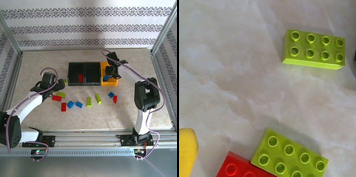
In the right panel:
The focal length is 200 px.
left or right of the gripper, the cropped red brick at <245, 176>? Going by the photo, left.
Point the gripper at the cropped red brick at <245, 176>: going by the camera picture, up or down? Direction: down.
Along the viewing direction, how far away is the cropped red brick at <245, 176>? 16.0 centimeters, roughly.
